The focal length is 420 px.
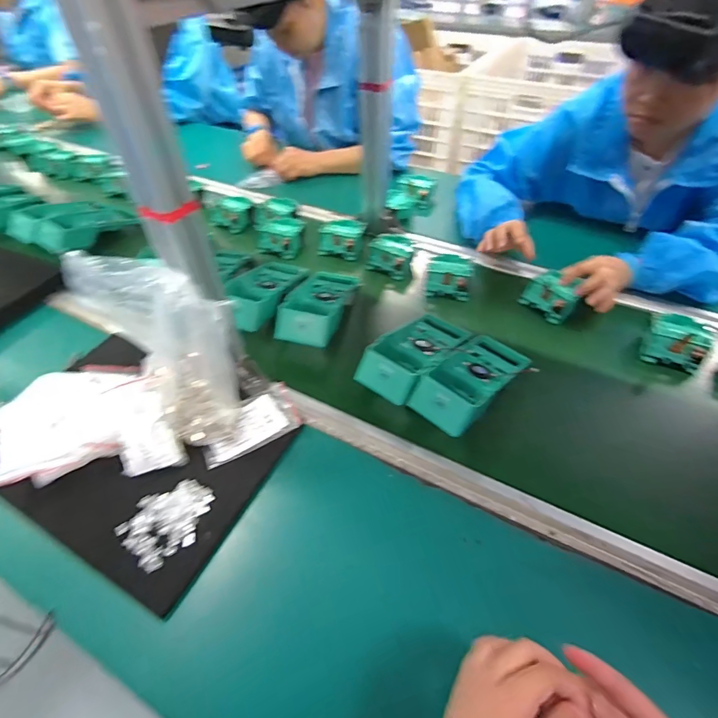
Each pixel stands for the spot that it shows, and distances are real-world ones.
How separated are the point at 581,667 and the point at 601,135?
810 mm

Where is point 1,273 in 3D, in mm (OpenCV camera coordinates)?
(-633, -152, 735)

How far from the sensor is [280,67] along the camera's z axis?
996mm

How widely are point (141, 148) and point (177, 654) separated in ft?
1.478

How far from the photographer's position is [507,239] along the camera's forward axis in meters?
0.661

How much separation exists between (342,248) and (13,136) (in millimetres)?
1130

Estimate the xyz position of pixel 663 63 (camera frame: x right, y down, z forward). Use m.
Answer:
(0.368, -0.357, 0.502)

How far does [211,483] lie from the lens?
1.553ft

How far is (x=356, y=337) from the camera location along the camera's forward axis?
2.245 feet

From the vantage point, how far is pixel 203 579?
1.373 feet

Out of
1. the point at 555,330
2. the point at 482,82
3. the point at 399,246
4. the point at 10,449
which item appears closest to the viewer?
the point at 10,449

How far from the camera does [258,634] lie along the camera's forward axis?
395mm

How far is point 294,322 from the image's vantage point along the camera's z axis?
2.000 ft

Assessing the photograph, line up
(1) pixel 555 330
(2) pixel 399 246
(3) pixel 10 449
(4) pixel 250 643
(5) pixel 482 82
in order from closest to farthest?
(4) pixel 250 643 → (3) pixel 10 449 → (1) pixel 555 330 → (2) pixel 399 246 → (5) pixel 482 82

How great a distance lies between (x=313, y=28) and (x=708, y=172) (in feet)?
2.605

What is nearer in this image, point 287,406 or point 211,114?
point 287,406

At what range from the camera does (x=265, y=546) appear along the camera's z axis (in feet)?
1.452

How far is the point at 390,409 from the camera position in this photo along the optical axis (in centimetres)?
55.8

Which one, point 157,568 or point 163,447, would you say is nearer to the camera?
point 157,568

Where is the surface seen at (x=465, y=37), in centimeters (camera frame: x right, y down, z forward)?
(45.4, -137.7, 177.8)

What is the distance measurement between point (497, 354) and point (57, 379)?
59.7 centimetres

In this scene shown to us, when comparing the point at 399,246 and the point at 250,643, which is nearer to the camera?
the point at 250,643

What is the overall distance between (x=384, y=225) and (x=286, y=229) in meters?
0.193
